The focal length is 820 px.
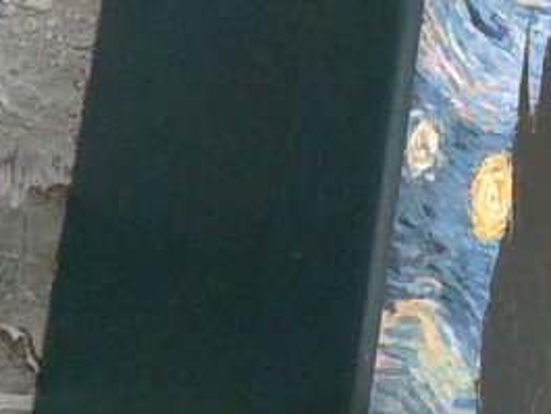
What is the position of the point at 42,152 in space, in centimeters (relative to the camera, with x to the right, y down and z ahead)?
(-4.0, -0.9, 14.2)

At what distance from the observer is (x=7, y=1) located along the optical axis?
0.446 feet

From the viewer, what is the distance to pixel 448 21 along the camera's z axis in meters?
0.09

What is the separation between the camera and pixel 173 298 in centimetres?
11.6

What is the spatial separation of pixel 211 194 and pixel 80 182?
0.04 meters

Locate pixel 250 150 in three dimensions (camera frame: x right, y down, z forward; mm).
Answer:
(-3, -7, 107)

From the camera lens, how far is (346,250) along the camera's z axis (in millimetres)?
91

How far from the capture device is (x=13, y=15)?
137 millimetres

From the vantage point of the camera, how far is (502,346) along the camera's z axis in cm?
10.6

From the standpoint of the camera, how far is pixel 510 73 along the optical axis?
104 millimetres

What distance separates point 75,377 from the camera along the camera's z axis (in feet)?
0.44

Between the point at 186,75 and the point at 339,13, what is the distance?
0.107 feet

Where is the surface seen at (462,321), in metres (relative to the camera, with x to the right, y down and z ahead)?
(0.023, 0.014, 0.100)

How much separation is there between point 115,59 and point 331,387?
0.245 feet

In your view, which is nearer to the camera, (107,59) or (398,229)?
(398,229)

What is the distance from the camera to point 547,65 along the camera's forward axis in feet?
0.36

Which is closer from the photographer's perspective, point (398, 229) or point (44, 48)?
point (398, 229)

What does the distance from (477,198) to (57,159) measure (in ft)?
0.25

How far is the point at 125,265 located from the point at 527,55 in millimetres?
67

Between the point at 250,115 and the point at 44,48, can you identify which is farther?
the point at 44,48

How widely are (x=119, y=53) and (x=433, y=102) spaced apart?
0.07 meters
